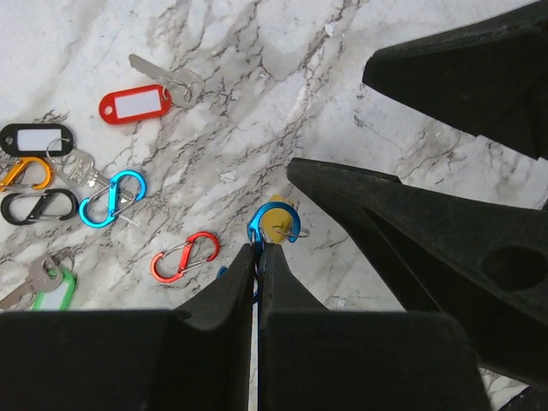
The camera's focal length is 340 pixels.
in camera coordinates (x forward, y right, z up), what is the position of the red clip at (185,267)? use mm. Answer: (235, -64, -40)
